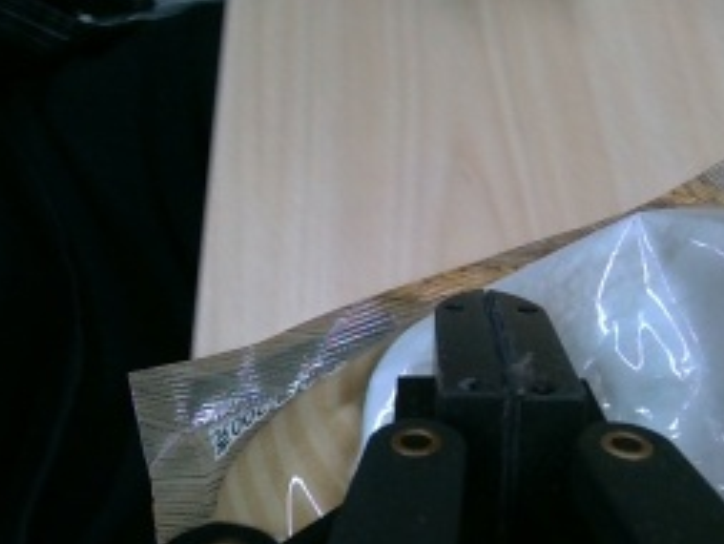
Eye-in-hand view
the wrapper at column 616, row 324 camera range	4.5 inches
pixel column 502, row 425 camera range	2.9 inches
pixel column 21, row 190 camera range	10.9 inches
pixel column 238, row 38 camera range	7.7 inches
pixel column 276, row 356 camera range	5.1 inches
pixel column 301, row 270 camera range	6.1 inches
